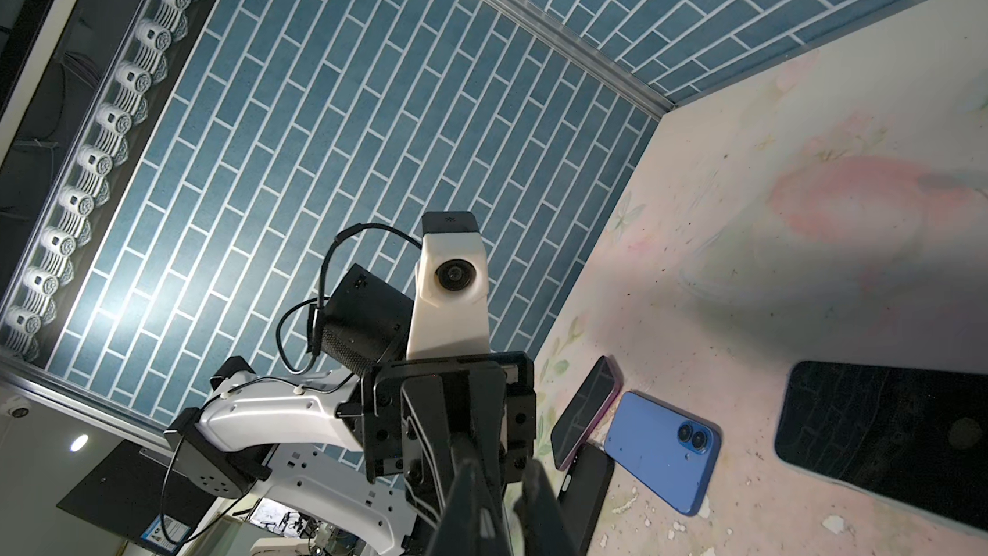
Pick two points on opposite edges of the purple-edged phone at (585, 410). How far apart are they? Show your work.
True size ≈ 15.3 cm
Edges: (554, 458), (616, 364)
Apparent size = sqrt((616 - 554)^2 + (458 - 364)^2) = 113 px
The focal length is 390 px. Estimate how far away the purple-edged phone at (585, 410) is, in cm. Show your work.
Depth = focal length * true size / apparent size = 390 * 15.3 / 113 = 52.8 cm
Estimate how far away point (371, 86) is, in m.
0.758
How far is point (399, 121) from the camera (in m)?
0.771
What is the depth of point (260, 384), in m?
0.387
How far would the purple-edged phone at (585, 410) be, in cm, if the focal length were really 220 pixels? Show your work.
Depth = focal length * true size / apparent size = 220 * 15.3 / 113 = 29.8 cm
